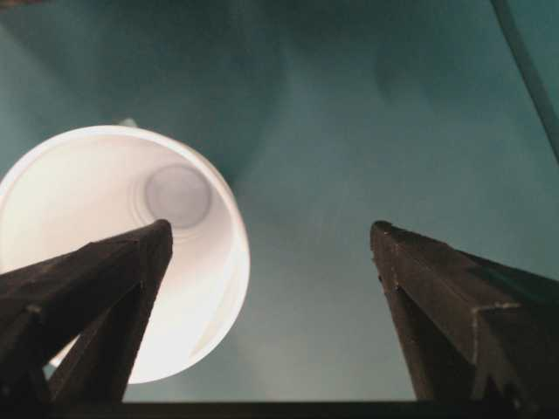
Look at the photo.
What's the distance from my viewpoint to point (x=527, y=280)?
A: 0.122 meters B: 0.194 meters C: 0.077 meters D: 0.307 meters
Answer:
C: 0.077 meters
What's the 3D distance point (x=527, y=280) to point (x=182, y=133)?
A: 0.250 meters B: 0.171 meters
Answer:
B: 0.171 meters
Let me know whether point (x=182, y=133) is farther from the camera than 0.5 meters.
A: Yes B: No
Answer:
B: No
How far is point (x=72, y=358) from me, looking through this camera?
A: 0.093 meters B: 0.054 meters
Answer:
A: 0.093 meters
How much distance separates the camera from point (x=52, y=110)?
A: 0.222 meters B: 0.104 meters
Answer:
A: 0.222 meters
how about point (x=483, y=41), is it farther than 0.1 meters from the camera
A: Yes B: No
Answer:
A: Yes
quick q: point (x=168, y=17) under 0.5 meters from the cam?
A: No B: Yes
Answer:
B: Yes
